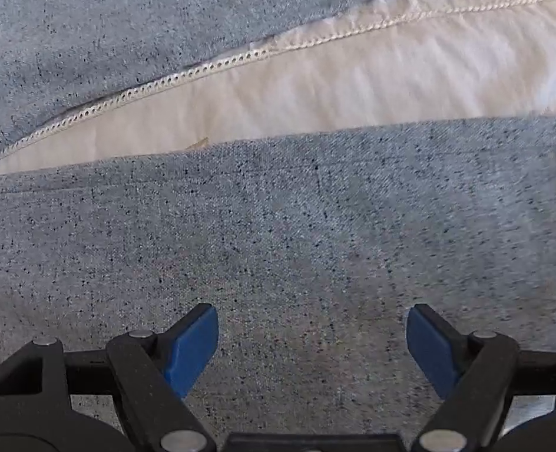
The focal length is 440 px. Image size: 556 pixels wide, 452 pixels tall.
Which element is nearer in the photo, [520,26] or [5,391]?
[5,391]

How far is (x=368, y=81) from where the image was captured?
22.4 centimetres

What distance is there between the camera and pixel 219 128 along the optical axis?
0.749ft

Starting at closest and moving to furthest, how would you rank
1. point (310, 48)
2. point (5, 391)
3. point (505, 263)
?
point (5, 391)
point (505, 263)
point (310, 48)

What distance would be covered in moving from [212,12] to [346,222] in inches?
6.14

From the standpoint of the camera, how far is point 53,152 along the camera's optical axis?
0.24 m

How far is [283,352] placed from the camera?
7.67 inches

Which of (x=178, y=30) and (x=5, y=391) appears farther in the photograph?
(x=178, y=30)

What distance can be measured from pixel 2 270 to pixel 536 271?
0.954ft

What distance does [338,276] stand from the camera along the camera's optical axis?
7.96 inches

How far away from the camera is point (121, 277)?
0.697 ft

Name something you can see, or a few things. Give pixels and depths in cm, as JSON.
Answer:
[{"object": "cream embroidered bedspread", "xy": [429, 73], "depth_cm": 22.0}]

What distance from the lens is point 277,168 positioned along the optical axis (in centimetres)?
21.5

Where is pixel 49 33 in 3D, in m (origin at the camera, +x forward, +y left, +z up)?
(0.260, 0.166, 0.133)

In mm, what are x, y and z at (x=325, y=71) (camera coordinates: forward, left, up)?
(229, -25, 85)

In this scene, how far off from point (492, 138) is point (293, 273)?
0.12 m

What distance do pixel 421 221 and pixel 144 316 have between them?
142mm

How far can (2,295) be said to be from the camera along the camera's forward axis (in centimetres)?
21.8
